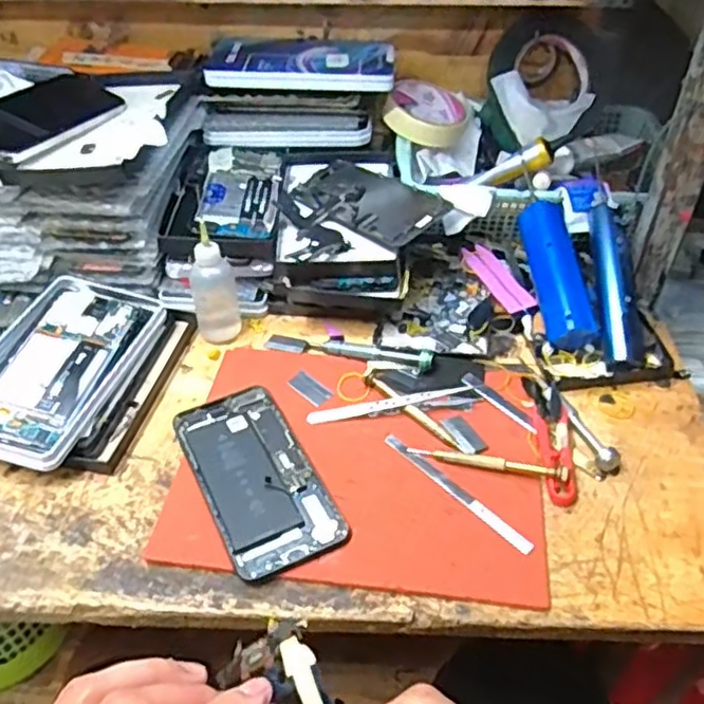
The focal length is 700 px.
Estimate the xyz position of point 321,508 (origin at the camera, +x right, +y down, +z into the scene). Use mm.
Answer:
(-20, 106, 473)

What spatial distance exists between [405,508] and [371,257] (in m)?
0.219

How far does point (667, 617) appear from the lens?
420 mm

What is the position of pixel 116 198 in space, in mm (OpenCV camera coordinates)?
(-193, -126, 578)

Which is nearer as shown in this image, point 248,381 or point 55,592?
point 55,592

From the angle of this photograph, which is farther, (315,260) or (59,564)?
(315,260)

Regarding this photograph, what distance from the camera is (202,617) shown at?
0.430 metres

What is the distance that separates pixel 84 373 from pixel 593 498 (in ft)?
1.244

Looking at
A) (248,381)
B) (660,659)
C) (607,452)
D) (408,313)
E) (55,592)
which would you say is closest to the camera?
(55,592)

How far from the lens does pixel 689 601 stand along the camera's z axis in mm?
427

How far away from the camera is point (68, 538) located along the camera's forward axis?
0.465 metres

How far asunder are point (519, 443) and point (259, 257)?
0.895ft

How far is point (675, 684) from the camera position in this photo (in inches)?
29.47

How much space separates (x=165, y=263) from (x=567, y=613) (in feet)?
1.402

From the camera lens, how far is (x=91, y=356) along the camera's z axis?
54.1 centimetres

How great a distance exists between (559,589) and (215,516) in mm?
225

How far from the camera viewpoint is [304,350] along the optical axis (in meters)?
0.593

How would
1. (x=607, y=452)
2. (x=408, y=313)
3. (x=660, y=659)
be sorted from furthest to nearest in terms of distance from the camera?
(x=660, y=659), (x=408, y=313), (x=607, y=452)

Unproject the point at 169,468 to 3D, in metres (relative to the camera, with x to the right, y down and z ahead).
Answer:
(-0.131, 0.084, 0.507)

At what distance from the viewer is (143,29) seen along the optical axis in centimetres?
72.6

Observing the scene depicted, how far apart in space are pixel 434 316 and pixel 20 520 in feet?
1.183

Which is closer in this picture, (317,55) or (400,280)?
(400,280)

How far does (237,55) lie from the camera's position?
691 mm
